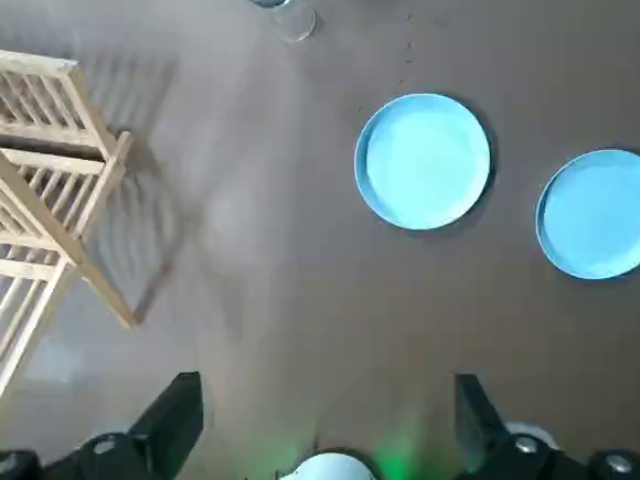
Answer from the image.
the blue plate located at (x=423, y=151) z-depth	599 mm
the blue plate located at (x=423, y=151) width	185 mm
